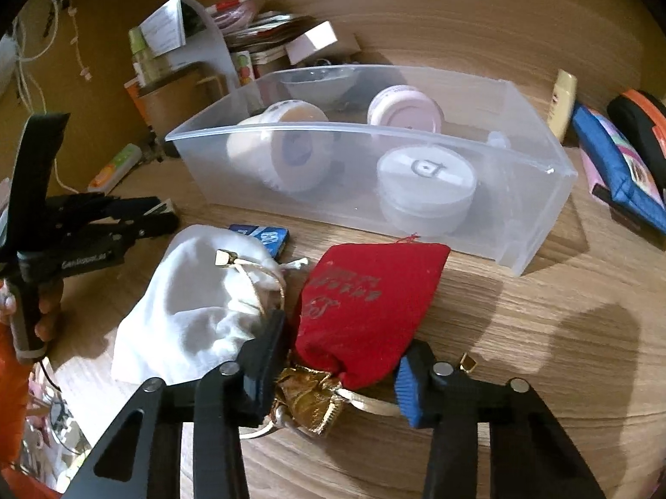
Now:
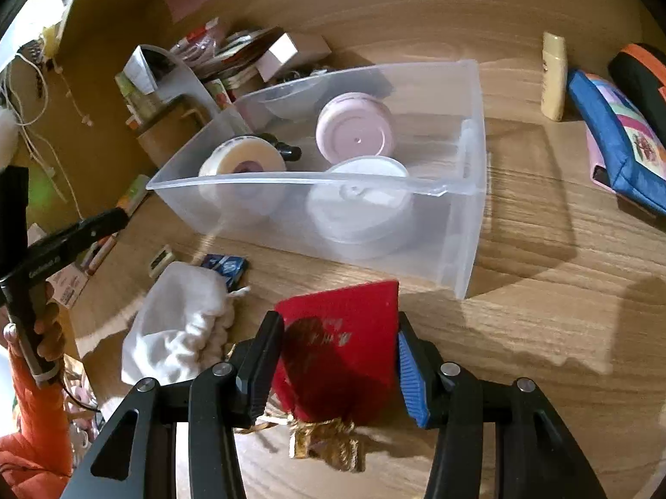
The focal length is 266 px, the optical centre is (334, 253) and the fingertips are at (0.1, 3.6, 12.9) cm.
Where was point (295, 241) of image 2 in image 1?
[346, 214]
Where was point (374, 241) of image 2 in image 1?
[438, 218]
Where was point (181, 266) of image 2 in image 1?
[209, 229]
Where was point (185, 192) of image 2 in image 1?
[223, 143]
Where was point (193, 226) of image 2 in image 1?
[211, 195]
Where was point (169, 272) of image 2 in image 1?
[196, 233]
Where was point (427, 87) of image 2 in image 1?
[463, 96]
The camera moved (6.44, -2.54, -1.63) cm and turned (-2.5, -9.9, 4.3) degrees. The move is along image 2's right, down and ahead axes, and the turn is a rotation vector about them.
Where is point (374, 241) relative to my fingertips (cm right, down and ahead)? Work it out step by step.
Match in image 1: (438, 218)
Lens distortion: too large to triangulate
Depth by eye ≈ 12.9 cm
Right of the camera = (x − centre x) × depth ÷ focal length = (374 − 334) × 12.9 ÷ 266 = 1.9 cm
Down from the camera = (y − centre y) × depth ÷ focal length = (241 − 253) × 12.9 ÷ 266 = -0.6 cm
Offset = (right, down, depth) − fingertips = (1.9, -0.6, 12.9) − (0.1, 3.6, 12.9) = (1.8, -4.2, 0.0) cm
Would closing now pinch that exact spot? no
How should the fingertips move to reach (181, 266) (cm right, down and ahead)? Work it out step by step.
Match in image 1: (209, 229)
Lens distortion: too large to triangulate
Depth by eye ≈ 17.4 cm
Right of the camera ≈ -11.3 cm
Down from the camera ≈ 0.9 cm
Offset = (right, down, depth) − fingertips = (-11.3, 0.9, 17.4) − (0.1, 3.6, 12.9) = (-11.4, -2.7, 4.5) cm
Would closing now pinch that exact spot? no
